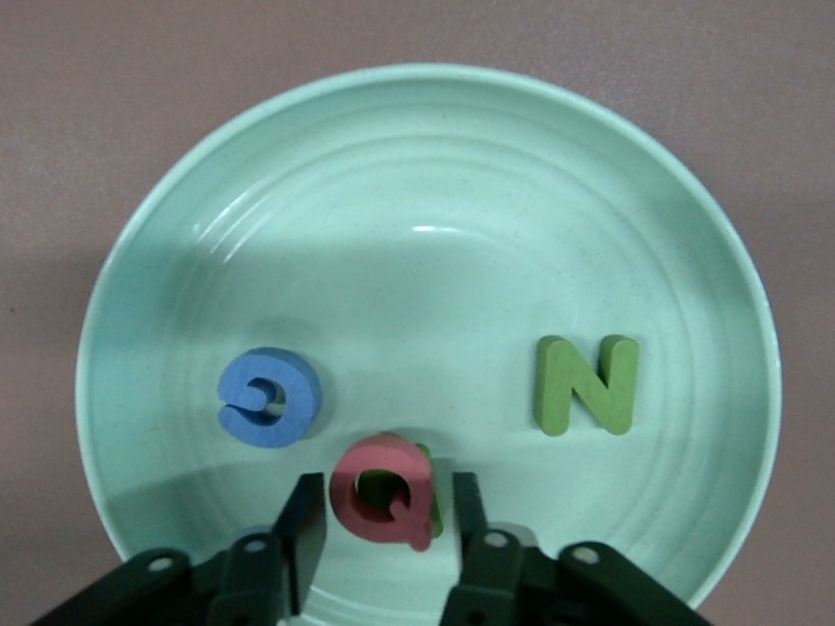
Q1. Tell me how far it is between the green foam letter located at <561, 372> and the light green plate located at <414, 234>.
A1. 6.1 centimeters

